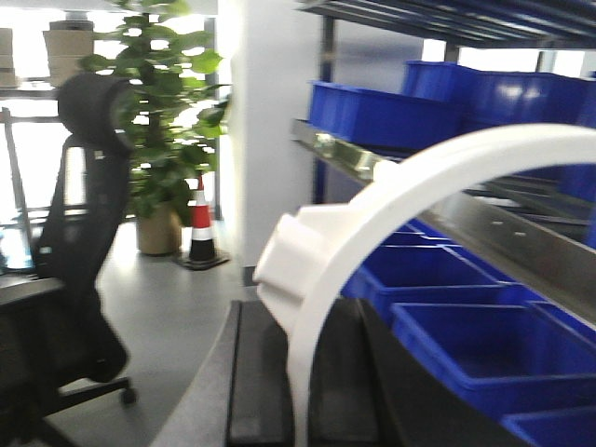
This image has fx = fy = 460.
Prompt: How far does the camera sit from pixel x=437, y=107?
Response: 1.53 metres

Prompt: Any idea how far pixel x=136, y=291 is from pixel x=439, y=402?
Response: 2.37 metres

Prompt: Does pixel x=136, y=291 lie farther from the camera than pixel x=380, y=270?
Response: Yes

Prompt: What distance separates pixel x=356, y=386 from the camera?
Response: 0.08 metres

Prompt: Who's closer to the camera, pixel x=550, y=370 or pixel x=439, y=402?
Response: Pixel x=439, y=402

Prompt: How far is pixel x=303, y=352 from where the picture was taken?
Response: 0.08 metres

